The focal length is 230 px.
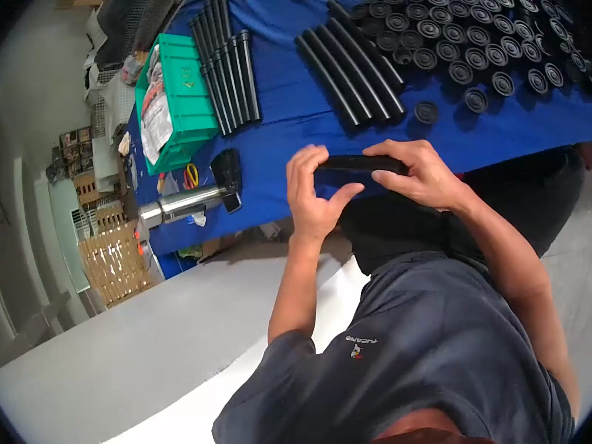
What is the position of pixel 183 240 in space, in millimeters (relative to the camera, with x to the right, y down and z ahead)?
(-492, 80, 899)

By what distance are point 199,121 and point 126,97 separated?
3.002 meters

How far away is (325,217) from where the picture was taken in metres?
0.321

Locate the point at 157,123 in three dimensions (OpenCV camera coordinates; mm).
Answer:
(-380, -272, 495)

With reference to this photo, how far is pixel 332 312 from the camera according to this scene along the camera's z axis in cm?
74.5

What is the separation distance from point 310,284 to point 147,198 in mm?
1274

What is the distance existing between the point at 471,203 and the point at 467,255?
16.2 centimetres

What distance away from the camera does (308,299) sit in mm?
373

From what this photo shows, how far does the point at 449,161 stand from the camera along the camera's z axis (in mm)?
267

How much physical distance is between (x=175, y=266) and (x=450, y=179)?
1.604 metres

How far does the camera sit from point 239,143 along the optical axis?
52.8 centimetres

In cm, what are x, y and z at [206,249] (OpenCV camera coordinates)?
(-55.6, 17.0, 133.2)

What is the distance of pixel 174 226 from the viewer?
0.914 m

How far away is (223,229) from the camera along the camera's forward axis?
68.9cm

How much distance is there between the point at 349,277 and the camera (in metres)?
0.842

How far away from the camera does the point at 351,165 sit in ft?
1.235

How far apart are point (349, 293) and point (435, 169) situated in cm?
66.0
